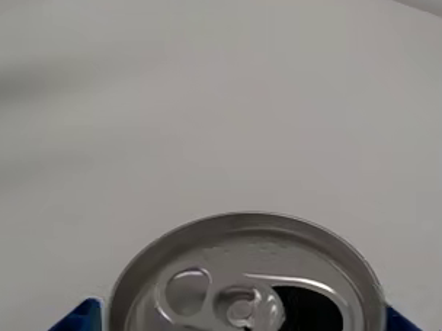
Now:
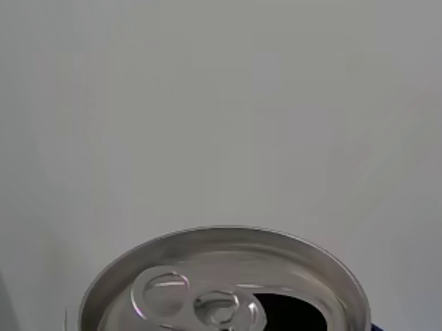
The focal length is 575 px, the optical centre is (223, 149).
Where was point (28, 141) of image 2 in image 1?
out of view
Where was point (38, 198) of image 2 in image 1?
out of view
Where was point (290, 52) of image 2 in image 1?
out of view
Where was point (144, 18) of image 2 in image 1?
out of view
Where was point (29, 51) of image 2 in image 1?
out of view
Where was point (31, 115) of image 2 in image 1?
out of view
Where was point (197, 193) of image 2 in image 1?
out of view
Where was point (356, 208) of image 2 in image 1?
out of view
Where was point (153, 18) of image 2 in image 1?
out of view
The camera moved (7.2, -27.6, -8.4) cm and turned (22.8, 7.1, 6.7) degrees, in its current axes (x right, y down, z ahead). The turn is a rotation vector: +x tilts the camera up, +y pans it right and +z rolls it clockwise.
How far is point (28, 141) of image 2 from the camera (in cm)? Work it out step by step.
Match in image 1: out of view, so can't triangulate
Estimated depth ~ 104.6 cm
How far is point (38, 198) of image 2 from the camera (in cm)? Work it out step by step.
Match in image 1: out of view, so can't triangulate
Estimated depth ~ 107.3 cm
